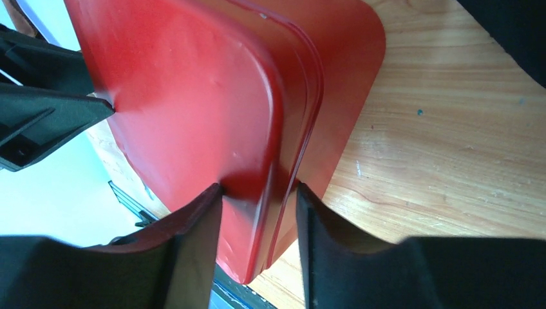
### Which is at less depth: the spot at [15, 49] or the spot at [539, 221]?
The spot at [539, 221]

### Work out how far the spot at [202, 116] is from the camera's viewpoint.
13 cm

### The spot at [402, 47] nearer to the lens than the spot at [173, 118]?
Yes

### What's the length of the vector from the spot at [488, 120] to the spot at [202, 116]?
12 cm

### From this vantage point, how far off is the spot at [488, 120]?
11 cm

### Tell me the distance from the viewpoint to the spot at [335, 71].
11 cm

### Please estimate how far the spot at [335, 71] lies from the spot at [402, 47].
4 cm

